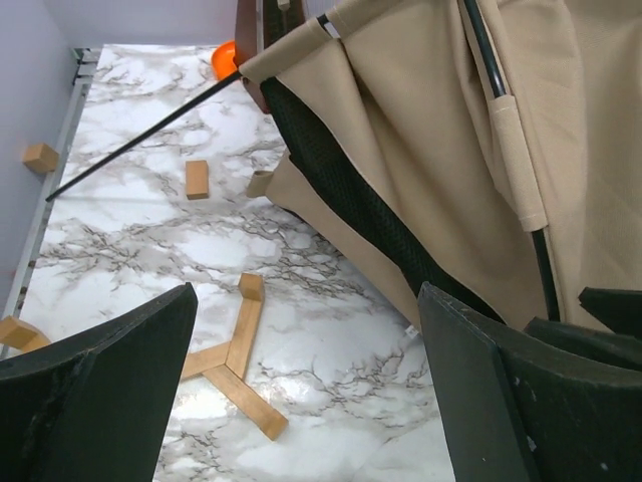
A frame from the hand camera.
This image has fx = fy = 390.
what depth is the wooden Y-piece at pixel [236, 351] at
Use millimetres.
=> It's about 383mm away.
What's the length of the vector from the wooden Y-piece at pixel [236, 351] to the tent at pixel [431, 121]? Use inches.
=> Looks like 10.7in.
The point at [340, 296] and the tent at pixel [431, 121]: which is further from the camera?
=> The point at [340, 296], it's more distant.
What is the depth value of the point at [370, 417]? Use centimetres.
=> I'd say 37.7cm.
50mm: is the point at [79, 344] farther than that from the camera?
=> Yep
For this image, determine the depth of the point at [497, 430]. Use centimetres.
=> Looks like 8.4cm.
